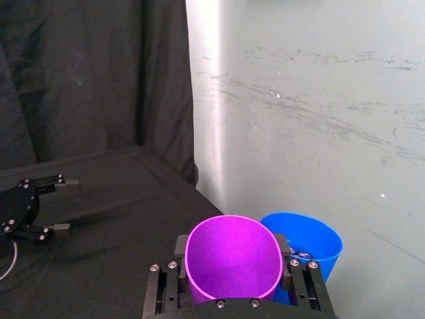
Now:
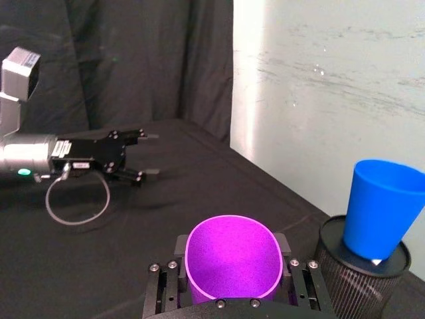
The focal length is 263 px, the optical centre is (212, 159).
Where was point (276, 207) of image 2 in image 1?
hidden
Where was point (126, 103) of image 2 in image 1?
[78, 133]
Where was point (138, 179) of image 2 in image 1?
[42, 237]
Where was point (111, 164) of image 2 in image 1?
[11, 221]
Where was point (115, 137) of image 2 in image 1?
[26, 186]
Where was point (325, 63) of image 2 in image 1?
[280, 86]
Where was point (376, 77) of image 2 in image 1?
[327, 101]
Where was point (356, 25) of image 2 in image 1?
[305, 48]
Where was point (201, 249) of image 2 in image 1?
moved
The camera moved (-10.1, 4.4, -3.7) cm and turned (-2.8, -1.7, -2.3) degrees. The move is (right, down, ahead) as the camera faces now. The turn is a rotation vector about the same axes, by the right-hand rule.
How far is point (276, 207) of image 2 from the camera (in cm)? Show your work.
In image 1: hidden, so can't triangulate
Estimated depth ≈ 47.9 cm
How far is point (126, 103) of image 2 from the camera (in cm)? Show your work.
In image 1: (78, 133)
Lens distortion: small
Without the rotation = (78, 133) rotated by (2.8, 1.7, 2.3) degrees = (88, 115)
Disparity in x = 88 - 126 = -38 px
Pixels from centre = 88 - 212 = -124 px
Depth = (focal length · move right - pixels from centre · move ahead) / disparity = (263 · (-10.1) - (-124) · (-3.7)) / (-38) = (-2656.3 - 458.8) / (-38) = -3115.1 / (-38) = 82.0 cm
